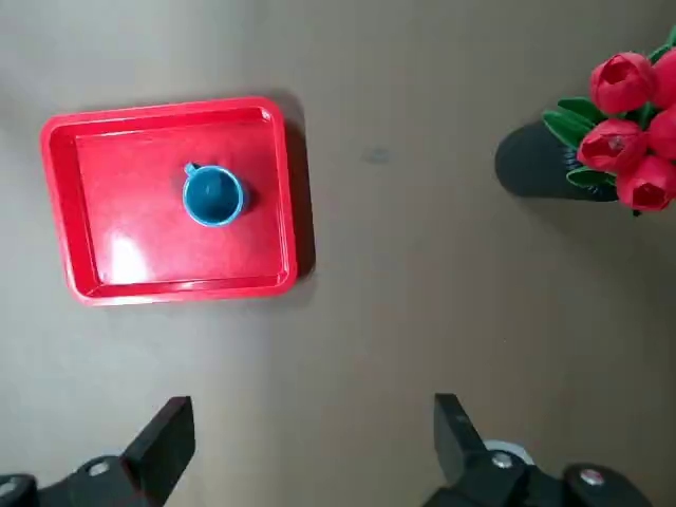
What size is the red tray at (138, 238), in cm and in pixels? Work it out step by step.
Real span ≈ 35.6 cm
Opposite edges: (54, 214), (310, 191)
Apparent span = √((310 − 54)² + (214 − 191)²) = 257 px
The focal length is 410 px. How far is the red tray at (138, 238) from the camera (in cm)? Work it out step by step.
Depth = focal length × real span ÷ apparent span = 410 × 35.6 ÷ 257 = 56.8 cm
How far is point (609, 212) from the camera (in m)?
0.559
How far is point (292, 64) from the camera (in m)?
0.546
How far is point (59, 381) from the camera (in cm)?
63.6
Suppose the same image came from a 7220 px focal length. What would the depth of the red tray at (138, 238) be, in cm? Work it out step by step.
Depth = focal length × real span ÷ apparent span = 7220 × 35.6 ÷ 257 = 1000.1 cm
